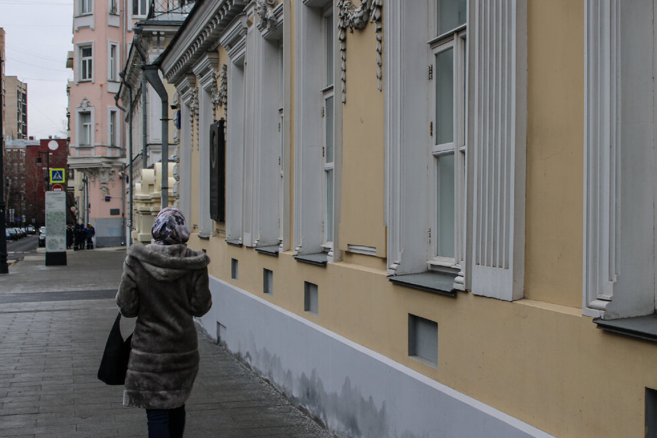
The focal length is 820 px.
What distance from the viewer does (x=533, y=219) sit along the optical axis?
394cm

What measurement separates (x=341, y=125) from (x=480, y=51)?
269 cm

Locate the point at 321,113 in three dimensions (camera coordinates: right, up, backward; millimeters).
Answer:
(-64, 1023, -7956)

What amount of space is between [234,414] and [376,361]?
7.53ft

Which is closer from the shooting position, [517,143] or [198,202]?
[517,143]

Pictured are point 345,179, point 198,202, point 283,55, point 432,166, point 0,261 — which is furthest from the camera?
point 0,261

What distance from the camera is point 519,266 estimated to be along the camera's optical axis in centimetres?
402

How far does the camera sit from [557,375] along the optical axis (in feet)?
12.0

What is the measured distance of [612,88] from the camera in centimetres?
326

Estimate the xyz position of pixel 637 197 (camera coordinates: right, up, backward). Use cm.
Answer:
(124, 9, -325)

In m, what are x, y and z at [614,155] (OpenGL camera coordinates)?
(1.15, 0.26, -3.26)

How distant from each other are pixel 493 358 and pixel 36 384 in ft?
20.9

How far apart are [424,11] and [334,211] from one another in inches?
81.5

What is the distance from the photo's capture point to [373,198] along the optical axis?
614 cm

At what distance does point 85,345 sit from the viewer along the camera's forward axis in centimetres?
1193

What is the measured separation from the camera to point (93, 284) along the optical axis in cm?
2327

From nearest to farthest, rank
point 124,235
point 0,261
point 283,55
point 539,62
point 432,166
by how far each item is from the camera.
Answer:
point 539,62, point 432,166, point 283,55, point 0,261, point 124,235

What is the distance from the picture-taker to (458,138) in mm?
4992

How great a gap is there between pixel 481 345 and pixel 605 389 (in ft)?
3.67

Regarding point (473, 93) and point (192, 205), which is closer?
point (473, 93)

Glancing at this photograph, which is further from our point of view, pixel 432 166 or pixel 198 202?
pixel 198 202

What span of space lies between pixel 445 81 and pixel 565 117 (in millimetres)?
1744

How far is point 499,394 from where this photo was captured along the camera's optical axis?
417cm
